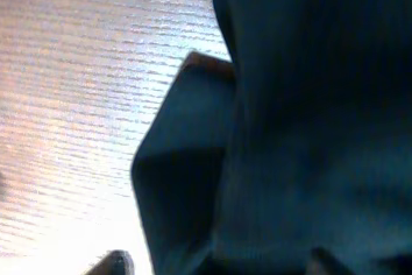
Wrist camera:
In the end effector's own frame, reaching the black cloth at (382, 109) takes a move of 6.5cm right, 1.8cm up and 6.0cm forward.
